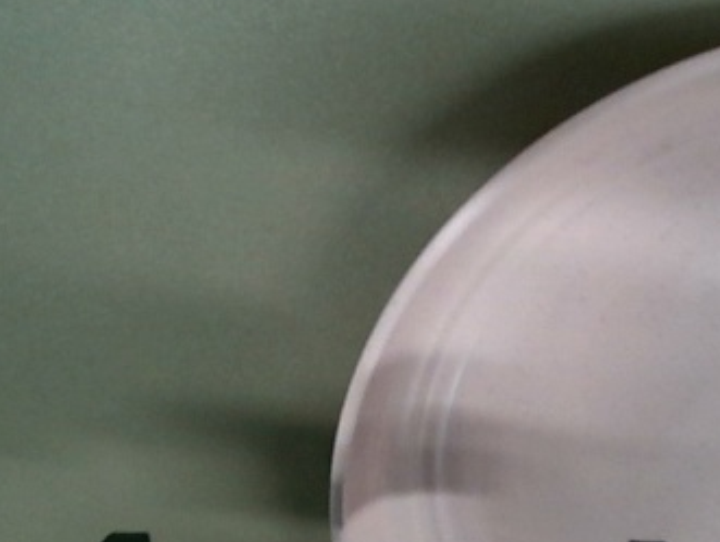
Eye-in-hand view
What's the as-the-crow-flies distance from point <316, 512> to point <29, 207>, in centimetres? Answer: I'd say 9.3 centimetres.
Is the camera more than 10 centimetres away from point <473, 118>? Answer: Yes
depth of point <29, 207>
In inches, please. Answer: Depth: 7.2 inches.
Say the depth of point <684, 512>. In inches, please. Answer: Its depth is about 7.2 inches.
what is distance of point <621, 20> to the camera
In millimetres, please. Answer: It's 153 millimetres away.
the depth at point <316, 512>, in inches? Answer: It's 7.9 inches away.
